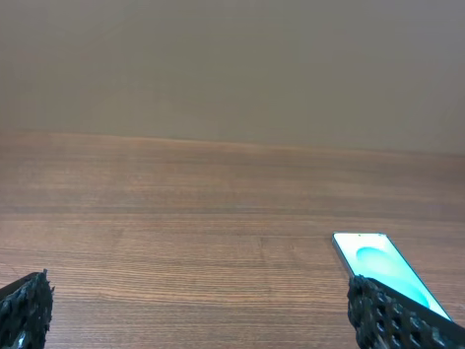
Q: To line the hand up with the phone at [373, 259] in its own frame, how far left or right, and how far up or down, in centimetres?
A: 18.6 to the right; 16.5 down
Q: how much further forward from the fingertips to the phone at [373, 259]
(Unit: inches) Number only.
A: 8.2
